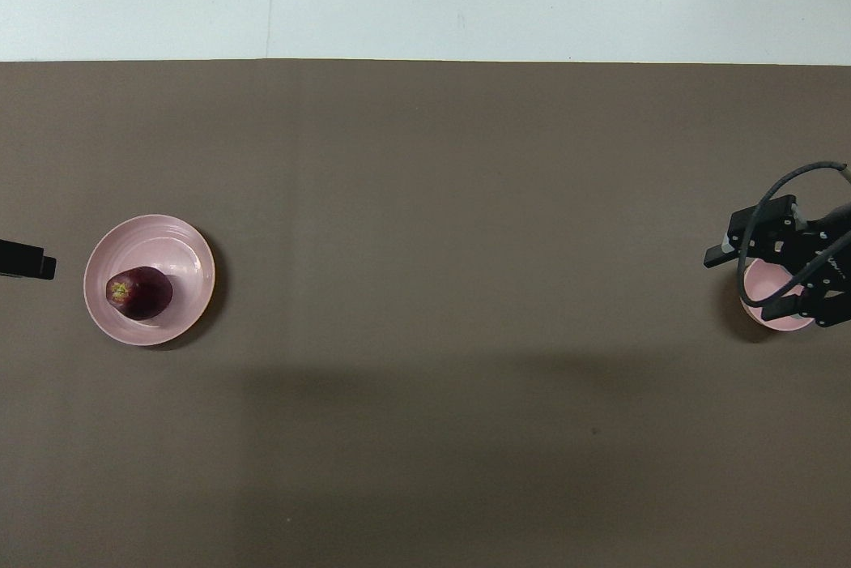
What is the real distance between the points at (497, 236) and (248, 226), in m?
0.397
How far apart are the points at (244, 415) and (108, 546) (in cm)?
26.5
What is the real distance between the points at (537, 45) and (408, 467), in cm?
71.7
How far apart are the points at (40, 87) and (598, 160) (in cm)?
94.0
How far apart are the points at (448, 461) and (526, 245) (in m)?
0.354
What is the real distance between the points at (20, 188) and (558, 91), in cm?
88.6
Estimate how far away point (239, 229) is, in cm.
88.6
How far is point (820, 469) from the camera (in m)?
0.849
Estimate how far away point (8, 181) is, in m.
0.892
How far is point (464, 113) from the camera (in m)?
0.924
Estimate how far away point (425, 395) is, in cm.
85.4
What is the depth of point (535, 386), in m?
0.860
